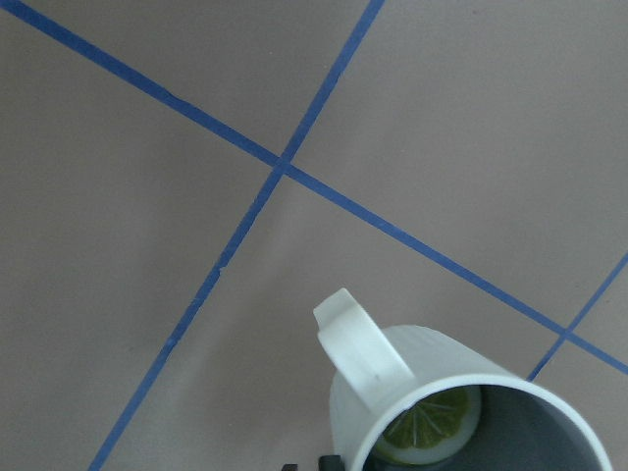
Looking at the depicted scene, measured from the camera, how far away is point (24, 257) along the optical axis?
346mm

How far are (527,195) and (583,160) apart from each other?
66 mm

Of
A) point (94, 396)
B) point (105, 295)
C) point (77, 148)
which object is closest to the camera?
point (77, 148)

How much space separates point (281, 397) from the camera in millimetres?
455

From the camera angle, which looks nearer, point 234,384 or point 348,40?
point 348,40

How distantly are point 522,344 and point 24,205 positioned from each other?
504mm

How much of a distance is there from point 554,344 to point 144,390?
1.471ft

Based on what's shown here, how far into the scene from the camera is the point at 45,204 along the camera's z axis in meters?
0.336

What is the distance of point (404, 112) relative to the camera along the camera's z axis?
38.2 cm

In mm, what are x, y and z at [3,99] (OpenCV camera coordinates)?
(-210, -94, 306)

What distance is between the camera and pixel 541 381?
545 mm

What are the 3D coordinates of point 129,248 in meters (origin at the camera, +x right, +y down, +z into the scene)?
(-0.148, 0.008, 0.364)

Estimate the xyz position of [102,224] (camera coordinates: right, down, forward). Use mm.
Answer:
(-163, -11, 352)

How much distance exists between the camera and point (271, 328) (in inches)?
16.69

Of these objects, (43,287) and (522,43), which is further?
(522,43)

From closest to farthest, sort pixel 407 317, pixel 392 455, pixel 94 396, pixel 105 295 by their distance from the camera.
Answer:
pixel 392 455, pixel 105 295, pixel 94 396, pixel 407 317

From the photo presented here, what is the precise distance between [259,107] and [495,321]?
33.5 centimetres

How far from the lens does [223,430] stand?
451 millimetres

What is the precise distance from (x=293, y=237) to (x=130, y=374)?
0.620 ft

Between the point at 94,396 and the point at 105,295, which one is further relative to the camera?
the point at 94,396

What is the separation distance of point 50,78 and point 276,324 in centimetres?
26.3

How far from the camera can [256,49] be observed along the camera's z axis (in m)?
0.336

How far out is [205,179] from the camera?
36.0 centimetres
